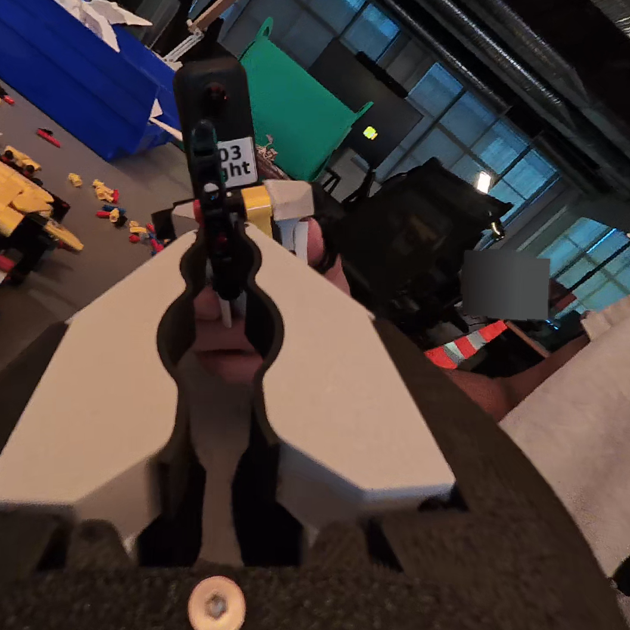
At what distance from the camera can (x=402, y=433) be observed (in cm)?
7.9

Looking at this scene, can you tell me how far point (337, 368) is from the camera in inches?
3.46

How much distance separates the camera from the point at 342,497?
0.069 meters

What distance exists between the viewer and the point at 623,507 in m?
0.295

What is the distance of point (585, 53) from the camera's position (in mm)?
5058

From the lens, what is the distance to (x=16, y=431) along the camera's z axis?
6.7cm

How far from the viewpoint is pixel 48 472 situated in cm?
6.3

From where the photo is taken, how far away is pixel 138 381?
0.078 metres
